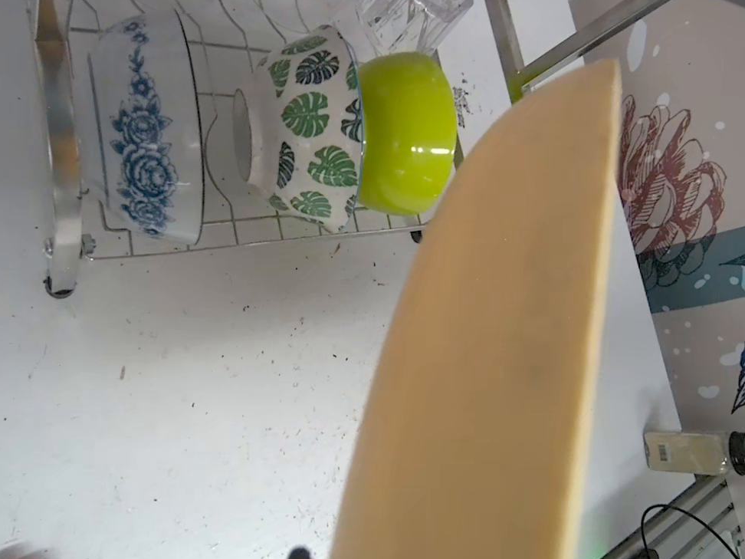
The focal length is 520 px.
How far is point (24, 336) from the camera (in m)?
0.314
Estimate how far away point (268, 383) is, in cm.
39.0
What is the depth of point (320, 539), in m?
0.387
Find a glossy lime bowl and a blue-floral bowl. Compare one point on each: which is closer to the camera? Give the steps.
Glossy lime bowl: at (401, 83), depth ≈ 33.8 cm
Blue-floral bowl: at (140, 70), depth ≈ 23.1 cm
Compare the depths: 23.1 < 33.8
Answer: blue-floral bowl
